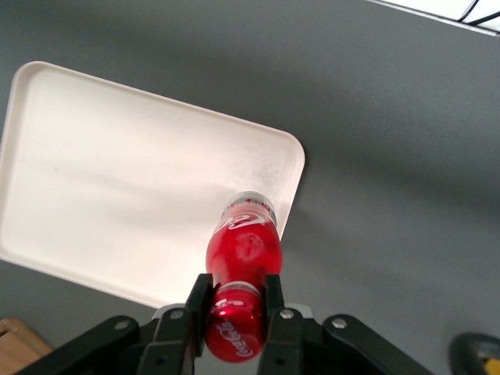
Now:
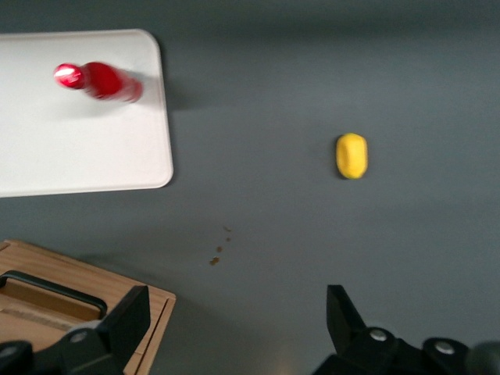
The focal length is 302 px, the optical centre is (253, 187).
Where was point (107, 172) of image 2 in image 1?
[176, 283]
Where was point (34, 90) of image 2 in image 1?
[132, 157]
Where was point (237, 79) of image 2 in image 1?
[387, 231]
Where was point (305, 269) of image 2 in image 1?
out of view
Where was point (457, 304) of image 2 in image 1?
out of view
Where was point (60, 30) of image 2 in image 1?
[195, 102]
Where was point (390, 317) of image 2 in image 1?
out of view
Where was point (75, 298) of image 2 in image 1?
out of view
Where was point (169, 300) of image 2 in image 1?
out of view
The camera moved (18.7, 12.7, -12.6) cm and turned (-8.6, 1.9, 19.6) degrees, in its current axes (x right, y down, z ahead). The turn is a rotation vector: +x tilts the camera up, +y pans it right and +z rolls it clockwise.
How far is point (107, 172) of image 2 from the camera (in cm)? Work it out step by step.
Match in image 1: (176, 283)
Lens distortion: small
With the camera's turn undone = (176, 283) rotated by (8.6, -1.9, -19.6) degrees = (197, 257)
Shift in x = 197 - 107 = 90 px
Pixels from centre = 197 - 253 = -56 px
Depth = (focal length * move right - pixels from centre * move ahead) / shift = (302 * 18.7 - (-56) * (-12.6)) / 90 = (5647.4 - 705.6) / 90 = 4941.8 / 90 = 54.9 cm
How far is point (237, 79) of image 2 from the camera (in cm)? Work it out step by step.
Match in image 1: (387, 231)
Lens distortion: small
With the camera's turn undone = (387, 231) rotated by (8.6, -1.9, -19.6) degrees = (375, 141)
Shift in x = 375 - 237 = 138 px
Pixels from centre = 375 - 253 = 122 px
Depth = (focal length * move right - pixels from centre * move ahead) / shift = (302 * 18.7 - 122 * (-12.6)) / 138 = (5647.4 - (-1537.2)) / 138 = 7184.6 / 138 = 52.1 cm
